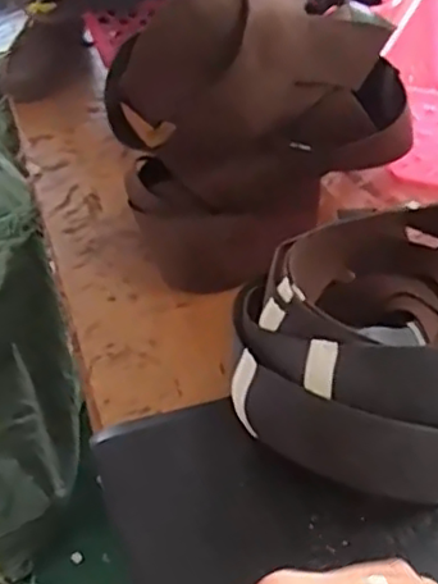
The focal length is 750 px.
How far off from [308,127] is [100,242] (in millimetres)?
237

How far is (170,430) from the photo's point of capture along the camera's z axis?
1.762ft

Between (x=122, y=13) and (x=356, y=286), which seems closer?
(x=356, y=286)

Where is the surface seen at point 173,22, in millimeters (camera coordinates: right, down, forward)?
(-36, -212, 605)

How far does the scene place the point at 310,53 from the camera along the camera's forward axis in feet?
2.01

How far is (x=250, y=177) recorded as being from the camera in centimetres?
63.5

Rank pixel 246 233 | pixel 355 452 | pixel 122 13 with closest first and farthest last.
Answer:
pixel 355 452, pixel 246 233, pixel 122 13

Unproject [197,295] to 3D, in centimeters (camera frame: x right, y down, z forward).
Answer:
(-1.8, 0.3, 67.0)

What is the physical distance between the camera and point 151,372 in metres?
0.61

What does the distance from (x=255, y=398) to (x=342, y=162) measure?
0.26m

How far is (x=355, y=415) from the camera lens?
45.4 cm

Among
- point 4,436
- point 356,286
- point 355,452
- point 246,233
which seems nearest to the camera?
point 355,452

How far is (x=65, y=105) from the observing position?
3.131 feet

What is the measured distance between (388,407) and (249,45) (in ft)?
0.96

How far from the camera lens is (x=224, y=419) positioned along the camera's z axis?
538 mm

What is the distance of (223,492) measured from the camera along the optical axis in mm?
532

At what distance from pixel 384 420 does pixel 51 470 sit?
83.8 centimetres

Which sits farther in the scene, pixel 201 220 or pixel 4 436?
pixel 4 436

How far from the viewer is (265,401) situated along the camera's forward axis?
48.6 centimetres

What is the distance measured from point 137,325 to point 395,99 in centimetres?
30.9

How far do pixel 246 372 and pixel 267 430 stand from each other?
0.04 metres

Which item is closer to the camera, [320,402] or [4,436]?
[320,402]

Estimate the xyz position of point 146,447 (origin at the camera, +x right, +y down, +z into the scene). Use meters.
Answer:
(-0.051, 0.111, 0.535)
